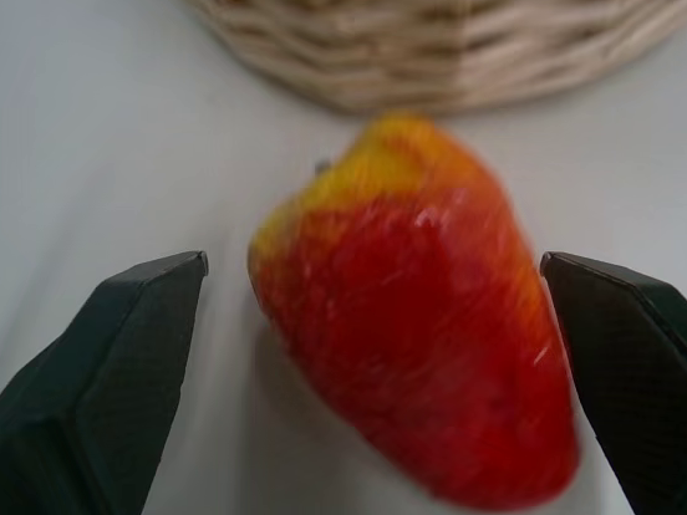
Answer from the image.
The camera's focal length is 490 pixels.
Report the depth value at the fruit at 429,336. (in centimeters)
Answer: Roughly 7.3 cm.
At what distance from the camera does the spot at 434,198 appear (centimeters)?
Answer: Roughly 7.7 cm.
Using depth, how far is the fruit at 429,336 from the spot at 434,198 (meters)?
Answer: Roughly 0.021 m.
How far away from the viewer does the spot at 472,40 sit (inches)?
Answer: Roughly 4.1 in.
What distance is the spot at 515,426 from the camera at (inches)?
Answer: Roughly 3.2 in.
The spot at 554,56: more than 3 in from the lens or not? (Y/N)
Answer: Y.
